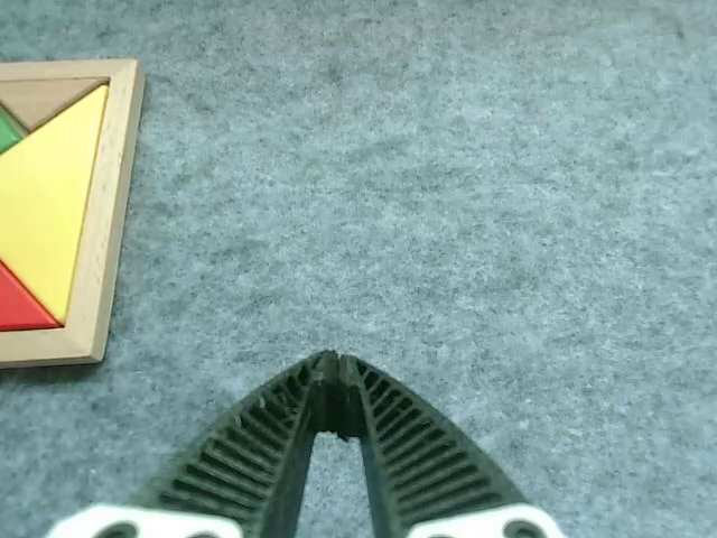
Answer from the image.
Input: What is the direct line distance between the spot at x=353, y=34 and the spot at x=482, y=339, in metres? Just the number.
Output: 0.144
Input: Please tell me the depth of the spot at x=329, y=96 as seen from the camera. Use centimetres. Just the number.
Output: 20.7
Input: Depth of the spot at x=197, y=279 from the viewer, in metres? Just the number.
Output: 0.174
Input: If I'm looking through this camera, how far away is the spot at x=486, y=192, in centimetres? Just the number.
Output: 19.1
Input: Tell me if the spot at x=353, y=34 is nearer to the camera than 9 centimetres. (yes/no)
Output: No
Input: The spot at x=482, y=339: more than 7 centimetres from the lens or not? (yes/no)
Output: Yes
